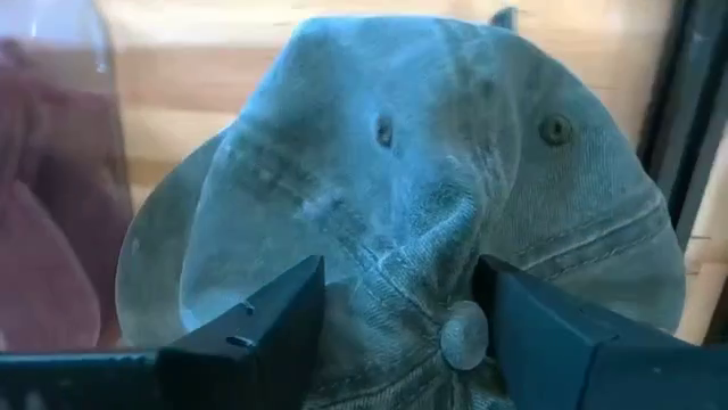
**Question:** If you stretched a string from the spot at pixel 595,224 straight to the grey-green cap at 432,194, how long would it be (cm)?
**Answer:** 4.9 centimetres

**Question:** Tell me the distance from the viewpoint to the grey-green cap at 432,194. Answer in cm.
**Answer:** 9.3 centimetres

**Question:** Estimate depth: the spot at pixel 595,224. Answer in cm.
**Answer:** 10.2 centimetres

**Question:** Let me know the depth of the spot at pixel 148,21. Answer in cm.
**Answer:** 18.3 centimetres

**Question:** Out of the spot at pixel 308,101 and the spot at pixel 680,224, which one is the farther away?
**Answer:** the spot at pixel 680,224

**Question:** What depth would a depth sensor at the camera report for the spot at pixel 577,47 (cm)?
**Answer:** 15.7 centimetres

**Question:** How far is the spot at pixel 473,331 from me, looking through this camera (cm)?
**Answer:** 8.8 centimetres

